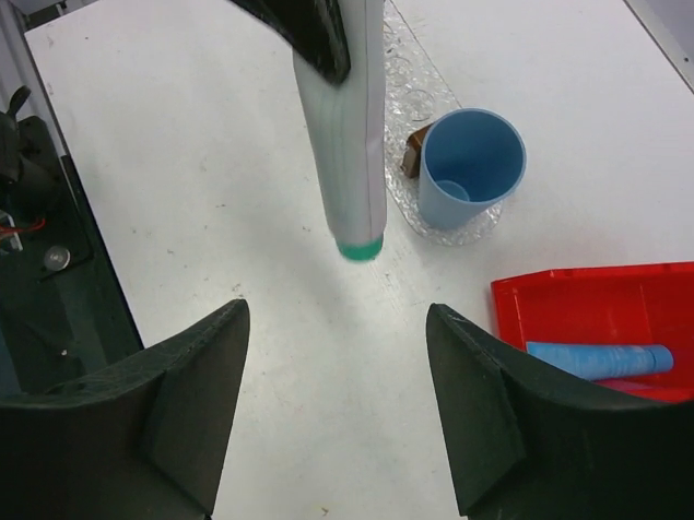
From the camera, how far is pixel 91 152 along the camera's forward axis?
518mm

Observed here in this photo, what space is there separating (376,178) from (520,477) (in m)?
0.138

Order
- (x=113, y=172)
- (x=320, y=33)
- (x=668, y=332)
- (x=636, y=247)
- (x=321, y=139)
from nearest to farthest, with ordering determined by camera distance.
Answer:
(x=320, y=33) < (x=321, y=139) < (x=668, y=332) < (x=636, y=247) < (x=113, y=172)

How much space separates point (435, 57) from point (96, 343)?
519 mm

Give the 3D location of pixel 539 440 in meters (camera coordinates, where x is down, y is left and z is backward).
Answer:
(0.029, -0.030, -0.068)

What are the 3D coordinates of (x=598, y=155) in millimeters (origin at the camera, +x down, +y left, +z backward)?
(-121, -291, -494)

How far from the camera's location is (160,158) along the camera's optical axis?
513mm

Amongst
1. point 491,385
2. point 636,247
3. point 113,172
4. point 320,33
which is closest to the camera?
point 491,385

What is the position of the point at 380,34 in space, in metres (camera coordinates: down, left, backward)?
(-0.074, -0.011, -0.140)

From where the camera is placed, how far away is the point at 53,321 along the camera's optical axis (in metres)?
0.475

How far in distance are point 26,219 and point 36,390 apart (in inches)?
7.61

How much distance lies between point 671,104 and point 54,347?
0.762 meters

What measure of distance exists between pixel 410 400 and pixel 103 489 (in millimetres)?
414

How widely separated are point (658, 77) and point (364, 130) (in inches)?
20.95

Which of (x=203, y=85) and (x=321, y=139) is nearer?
(x=321, y=139)

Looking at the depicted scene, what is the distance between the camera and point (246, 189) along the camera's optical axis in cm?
50.1

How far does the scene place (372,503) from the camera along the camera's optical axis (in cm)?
43.0

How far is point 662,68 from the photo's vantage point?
20.21 inches

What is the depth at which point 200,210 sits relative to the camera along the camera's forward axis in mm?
498

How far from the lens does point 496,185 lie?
15.84 inches

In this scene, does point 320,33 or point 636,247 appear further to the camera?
point 636,247

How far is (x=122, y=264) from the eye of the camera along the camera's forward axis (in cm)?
48.8
